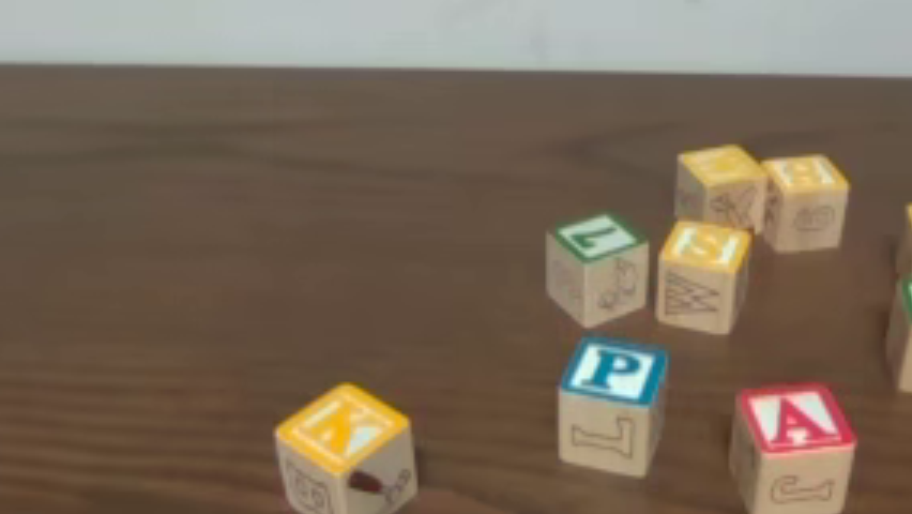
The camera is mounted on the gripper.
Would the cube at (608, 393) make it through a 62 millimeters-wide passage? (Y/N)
Y
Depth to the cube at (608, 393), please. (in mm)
327 millimeters
